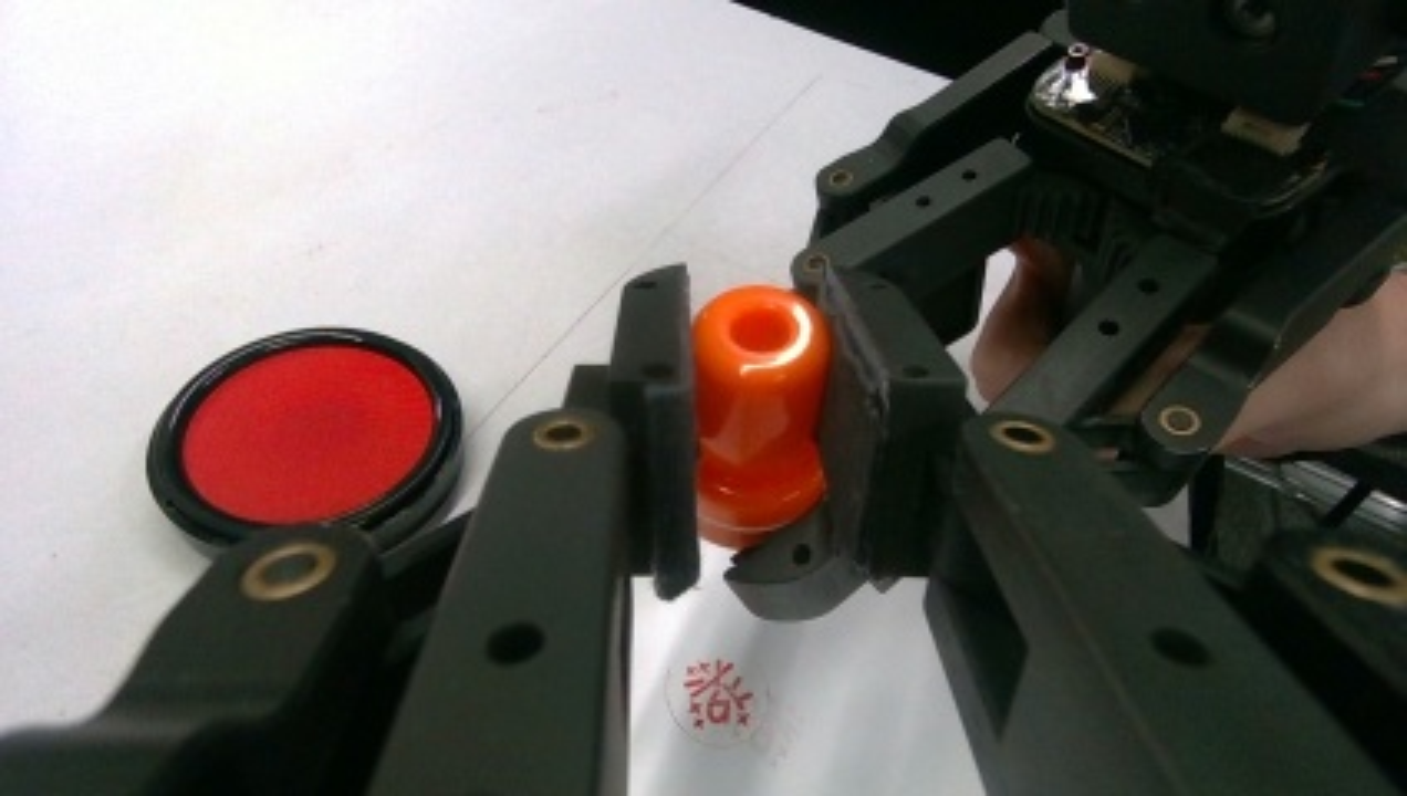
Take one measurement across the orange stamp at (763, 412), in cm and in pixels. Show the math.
Physical span ≈ 3.6 cm
Endpoints: (759, 286), (768, 531)
Span in the image = √((768 − 759)² + (531 − 286)²) = 245 px
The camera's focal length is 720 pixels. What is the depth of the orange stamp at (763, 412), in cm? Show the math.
Depth = focal length × physical span / span in the image = 720 × 3.6 / 245 = 10.6 cm
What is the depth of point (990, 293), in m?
0.29
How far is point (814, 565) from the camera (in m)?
0.10
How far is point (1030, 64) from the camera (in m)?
0.14
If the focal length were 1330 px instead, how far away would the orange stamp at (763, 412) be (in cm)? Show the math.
Depth = focal length × physical span / span in the image = 1330 × 3.6 / 245 = 19.5 cm
